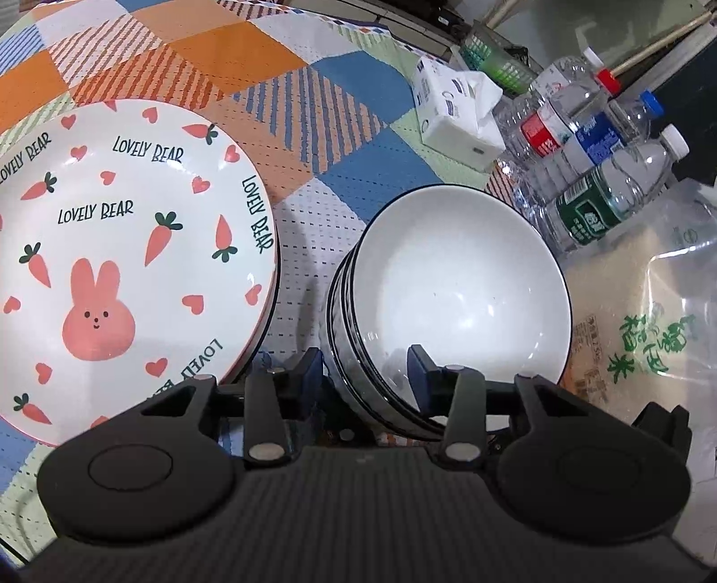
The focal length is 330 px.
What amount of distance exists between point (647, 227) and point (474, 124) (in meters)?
0.216

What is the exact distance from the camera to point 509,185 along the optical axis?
0.408 metres

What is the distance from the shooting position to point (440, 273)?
0.634 feet

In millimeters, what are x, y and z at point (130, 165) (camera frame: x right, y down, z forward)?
(-148, -71, 167)

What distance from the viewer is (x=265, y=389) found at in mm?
87

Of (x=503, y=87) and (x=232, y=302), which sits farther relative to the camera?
(x=503, y=87)

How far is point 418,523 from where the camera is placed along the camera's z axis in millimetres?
42

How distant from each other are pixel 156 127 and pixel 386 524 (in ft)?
0.752

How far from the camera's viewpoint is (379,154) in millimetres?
310

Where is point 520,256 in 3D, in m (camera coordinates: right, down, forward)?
(0.091, -0.013, 0.177)

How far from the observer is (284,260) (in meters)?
0.221

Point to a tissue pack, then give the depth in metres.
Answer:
[456,117], 0.318 metres

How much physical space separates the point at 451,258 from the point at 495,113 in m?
0.379

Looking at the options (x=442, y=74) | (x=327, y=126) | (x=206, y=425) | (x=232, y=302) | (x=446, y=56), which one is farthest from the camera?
(x=446, y=56)

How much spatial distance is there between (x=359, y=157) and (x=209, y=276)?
7.32 inches

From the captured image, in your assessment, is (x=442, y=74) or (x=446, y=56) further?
(x=446, y=56)

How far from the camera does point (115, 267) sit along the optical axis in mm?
145

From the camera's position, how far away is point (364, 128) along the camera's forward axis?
1.040 feet
